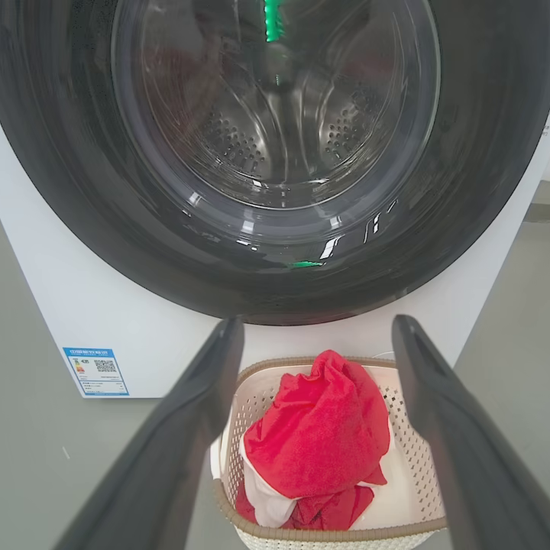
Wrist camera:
width of the red fabric located at (315, 441)? Report lengths in cm.
=> 19
From this vantage point, how far off is the blue label sticker located at (94, 365)? Report lengths in cm.
=> 56
depth from camera for the basket located at (257, 384)
Report lengths in cm.
=> 54
Any idea how far the basket located at (257, 384) is from the blue label sticker located at (94, 365)? Report lengths in cm.
=> 26
